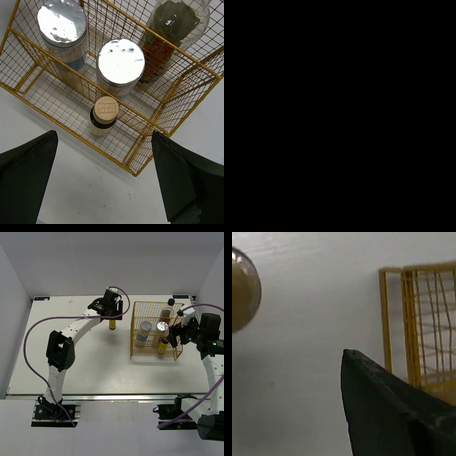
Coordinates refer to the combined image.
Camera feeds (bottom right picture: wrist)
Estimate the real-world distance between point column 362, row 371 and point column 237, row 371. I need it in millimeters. roughly 173mm
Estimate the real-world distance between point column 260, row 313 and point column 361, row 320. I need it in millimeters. roughly 72mm
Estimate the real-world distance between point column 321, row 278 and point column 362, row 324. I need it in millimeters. roughly 45mm
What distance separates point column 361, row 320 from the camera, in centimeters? roughly 29.8cm
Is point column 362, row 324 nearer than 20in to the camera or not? yes
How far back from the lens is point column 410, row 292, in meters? roughly 0.264m
